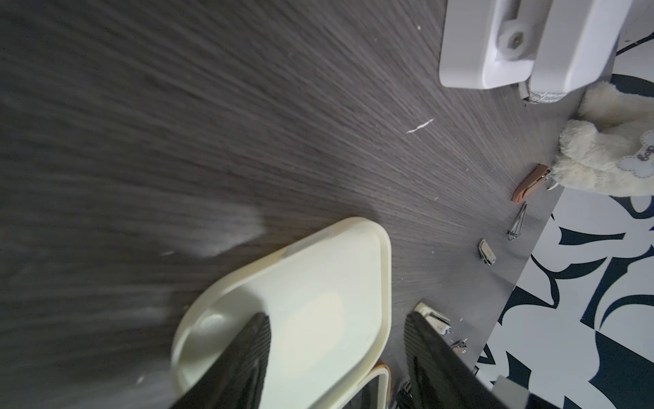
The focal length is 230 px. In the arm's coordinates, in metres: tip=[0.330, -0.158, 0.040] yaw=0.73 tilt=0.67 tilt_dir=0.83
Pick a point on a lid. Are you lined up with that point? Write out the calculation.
Lid: pixel (318, 286)
Going straight down, the gripper lands at: (308, 298)
Gap right in the picture ≈ 0.007 m
Gap up in the picture ≈ 0.003 m
Picture right, in the arm's axes = (cos(yaw), sin(yaw)) = (cos(0.73), sin(0.73)) = (0.745, 0.667)
Picture up, in the arm's axes = (-sin(yaw), cos(yaw)) = (-0.667, 0.745)
Move = gap right × picture right + gap up × picture up = 0.007 × (0.745, 0.667) + 0.003 × (-0.667, 0.745) = (0.003, 0.007) m
New position = tip + move = (0.330, -0.158) + (0.003, 0.007) = (0.333, -0.151) m
Length of the move = √(0.003² + 0.007²) = 0.008 m
Lined up (within 0.02 m)? 0.008 < 0.02, so yes
